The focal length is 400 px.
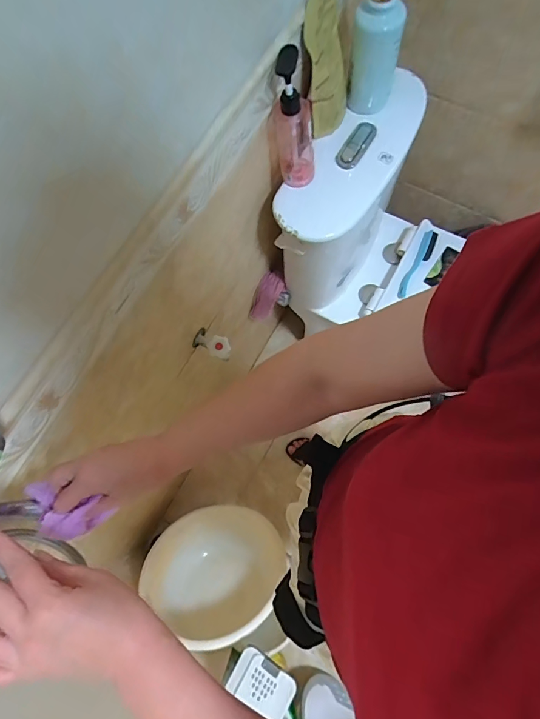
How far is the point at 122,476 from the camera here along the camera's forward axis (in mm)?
408

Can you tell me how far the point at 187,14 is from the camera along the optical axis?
51.6 centimetres

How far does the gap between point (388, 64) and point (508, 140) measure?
1.835 feet

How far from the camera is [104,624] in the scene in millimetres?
293

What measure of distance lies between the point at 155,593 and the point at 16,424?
745 mm

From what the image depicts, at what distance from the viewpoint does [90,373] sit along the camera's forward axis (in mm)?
547

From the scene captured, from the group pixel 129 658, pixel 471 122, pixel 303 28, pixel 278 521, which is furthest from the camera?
pixel 278 521

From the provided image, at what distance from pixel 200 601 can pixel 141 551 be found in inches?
9.92

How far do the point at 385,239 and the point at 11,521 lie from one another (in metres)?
0.97

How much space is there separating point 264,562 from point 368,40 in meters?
1.11

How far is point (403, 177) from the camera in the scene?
121.9 centimetres

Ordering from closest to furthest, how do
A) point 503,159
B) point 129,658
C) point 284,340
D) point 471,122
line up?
point 129,658
point 471,122
point 503,159
point 284,340

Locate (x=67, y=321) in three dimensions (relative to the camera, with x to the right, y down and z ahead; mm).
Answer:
(-228, -43, 446)

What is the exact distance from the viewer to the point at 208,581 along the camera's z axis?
1022 millimetres

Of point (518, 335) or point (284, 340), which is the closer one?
point (518, 335)

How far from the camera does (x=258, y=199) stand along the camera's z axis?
2.488 feet

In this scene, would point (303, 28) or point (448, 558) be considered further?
point (303, 28)

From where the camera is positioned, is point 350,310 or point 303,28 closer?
point 303,28

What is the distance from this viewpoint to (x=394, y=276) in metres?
1.04

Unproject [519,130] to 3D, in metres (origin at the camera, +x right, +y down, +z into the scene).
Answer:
(0.590, -0.544, 0.938)

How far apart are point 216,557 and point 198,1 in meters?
1.11

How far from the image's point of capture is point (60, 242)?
40.3 cm

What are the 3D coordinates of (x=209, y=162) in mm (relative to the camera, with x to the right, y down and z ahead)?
(-81, -265, 532)
